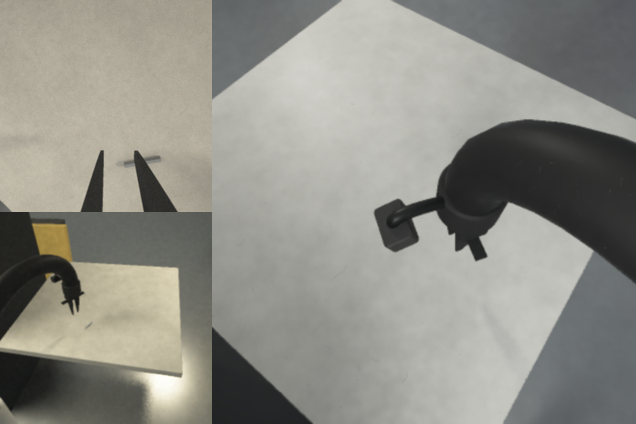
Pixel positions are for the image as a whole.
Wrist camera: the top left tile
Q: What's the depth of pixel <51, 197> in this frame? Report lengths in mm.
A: 243 mm.
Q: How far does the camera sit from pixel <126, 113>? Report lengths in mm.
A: 212 mm.
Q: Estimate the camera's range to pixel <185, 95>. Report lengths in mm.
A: 205 mm.
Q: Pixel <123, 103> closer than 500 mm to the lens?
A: Yes.
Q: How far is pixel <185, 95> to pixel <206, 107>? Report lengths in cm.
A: 2.8 cm.
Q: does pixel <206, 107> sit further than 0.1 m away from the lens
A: Yes.
